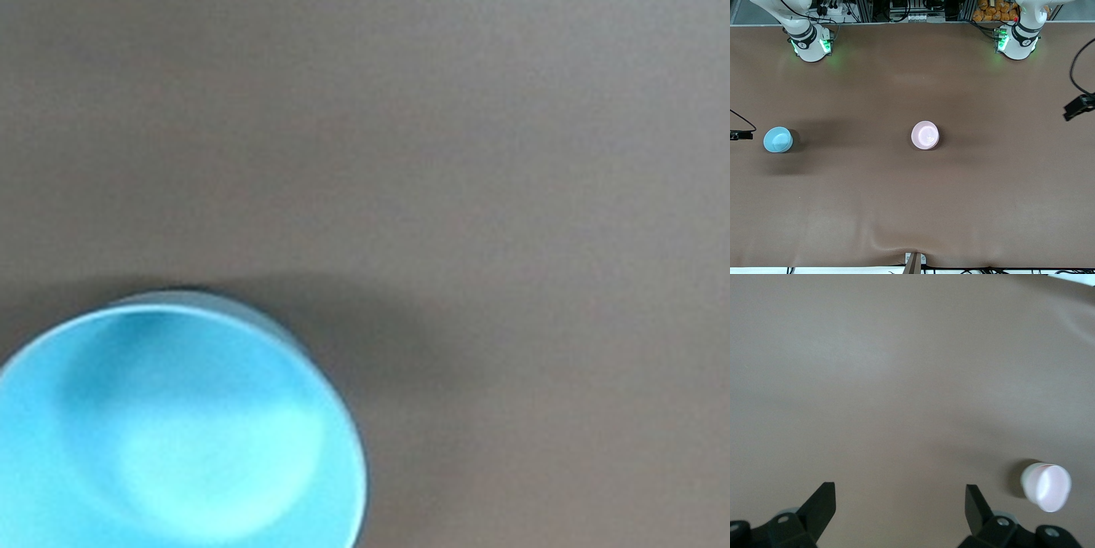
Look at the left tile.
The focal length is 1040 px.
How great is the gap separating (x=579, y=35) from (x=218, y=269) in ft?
0.431

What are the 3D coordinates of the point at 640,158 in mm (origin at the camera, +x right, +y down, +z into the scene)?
(84, -35, 323)

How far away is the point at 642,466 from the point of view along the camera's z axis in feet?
1.171

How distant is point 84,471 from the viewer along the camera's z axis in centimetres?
34.8

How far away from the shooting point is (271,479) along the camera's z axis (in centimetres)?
34.8

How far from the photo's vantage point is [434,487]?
35.9 centimetres

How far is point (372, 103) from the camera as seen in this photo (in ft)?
1.038

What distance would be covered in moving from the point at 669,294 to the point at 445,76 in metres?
0.102

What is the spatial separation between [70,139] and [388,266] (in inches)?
4.17

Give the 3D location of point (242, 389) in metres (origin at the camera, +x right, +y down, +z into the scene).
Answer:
(-0.041, 0.039, 0.343)

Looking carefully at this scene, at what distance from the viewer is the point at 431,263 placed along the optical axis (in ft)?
1.092

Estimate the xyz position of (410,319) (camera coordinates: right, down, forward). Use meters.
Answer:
(0.015, 0.015, 0.339)

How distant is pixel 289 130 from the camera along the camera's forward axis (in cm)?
31.9

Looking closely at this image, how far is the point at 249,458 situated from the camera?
34.9cm

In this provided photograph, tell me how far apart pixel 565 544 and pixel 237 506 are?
0.388 ft

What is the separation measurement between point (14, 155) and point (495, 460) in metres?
0.187

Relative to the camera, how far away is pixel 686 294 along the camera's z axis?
337 millimetres
